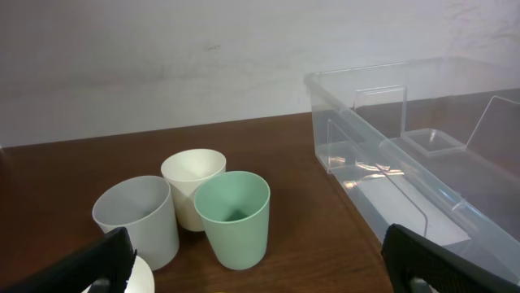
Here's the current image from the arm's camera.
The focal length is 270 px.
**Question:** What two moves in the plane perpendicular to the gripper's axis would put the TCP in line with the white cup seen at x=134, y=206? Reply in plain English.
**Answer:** You'd move 14.6 cm left and 12.3 cm down.

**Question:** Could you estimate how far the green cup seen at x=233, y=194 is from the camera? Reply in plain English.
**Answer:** Around 30.5 cm.

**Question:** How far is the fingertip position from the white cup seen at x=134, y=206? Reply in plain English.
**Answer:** About 25.7 cm.

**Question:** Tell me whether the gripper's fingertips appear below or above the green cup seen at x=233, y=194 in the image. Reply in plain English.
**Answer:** The gripper's fingertips appear below the green cup seen at x=233, y=194 in the image.

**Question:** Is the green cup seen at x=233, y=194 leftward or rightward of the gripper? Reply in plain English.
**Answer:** Left, as far as I can tell.

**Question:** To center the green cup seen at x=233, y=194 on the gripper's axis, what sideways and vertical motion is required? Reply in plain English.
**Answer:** You'd move 3.1 cm left and 11.2 cm down.

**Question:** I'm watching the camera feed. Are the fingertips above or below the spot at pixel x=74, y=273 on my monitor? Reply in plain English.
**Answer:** The fingertips appear above the spot at pixel x=74, y=273 in the photo.

